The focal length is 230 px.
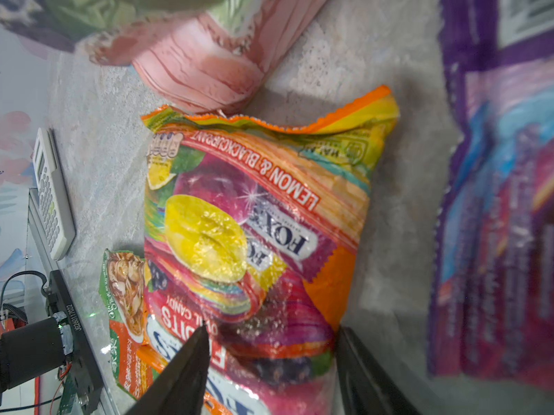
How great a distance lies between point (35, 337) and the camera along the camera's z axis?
0.28 metres

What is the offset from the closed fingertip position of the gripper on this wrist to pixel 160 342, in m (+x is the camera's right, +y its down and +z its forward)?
(-0.062, 0.019, 0.033)

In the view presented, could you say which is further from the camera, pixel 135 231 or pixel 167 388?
pixel 135 231

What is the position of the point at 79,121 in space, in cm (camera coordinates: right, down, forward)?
(-23.7, -9.6, 27.4)

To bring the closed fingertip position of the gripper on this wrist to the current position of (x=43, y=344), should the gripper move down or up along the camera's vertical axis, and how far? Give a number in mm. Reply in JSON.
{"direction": "down", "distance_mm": 111}

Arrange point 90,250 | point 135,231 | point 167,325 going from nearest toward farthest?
point 167,325, point 135,231, point 90,250

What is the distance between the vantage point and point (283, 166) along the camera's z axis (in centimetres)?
8.1

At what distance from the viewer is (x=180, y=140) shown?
0.11 metres

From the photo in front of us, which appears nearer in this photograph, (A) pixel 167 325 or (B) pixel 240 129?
(B) pixel 240 129

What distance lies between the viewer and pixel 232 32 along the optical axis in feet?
0.23

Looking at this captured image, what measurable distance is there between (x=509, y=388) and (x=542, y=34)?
0.288 feet

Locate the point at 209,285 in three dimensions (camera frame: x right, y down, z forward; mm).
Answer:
(-28, 30, 96)

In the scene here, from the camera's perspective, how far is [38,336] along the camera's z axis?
286 millimetres

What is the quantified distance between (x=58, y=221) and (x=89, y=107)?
5.83 inches

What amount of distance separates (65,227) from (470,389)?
1.314 ft

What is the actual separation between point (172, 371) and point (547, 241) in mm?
97

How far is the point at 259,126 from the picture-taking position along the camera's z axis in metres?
0.09

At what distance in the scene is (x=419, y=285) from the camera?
0.08 metres

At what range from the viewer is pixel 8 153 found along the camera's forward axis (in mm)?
409

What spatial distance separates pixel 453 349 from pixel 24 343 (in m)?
0.43

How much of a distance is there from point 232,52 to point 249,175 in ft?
0.13

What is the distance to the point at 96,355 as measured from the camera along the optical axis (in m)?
0.28

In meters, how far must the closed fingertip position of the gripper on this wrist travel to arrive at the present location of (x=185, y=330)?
0.04

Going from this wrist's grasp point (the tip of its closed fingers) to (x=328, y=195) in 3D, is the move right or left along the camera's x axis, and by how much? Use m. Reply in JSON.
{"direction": "right", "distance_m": 0.020}

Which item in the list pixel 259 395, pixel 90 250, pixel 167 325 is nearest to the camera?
pixel 259 395

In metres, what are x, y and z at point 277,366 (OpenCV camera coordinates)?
(0.000, 0.055, 0.085)

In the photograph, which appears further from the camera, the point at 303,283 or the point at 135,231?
the point at 135,231
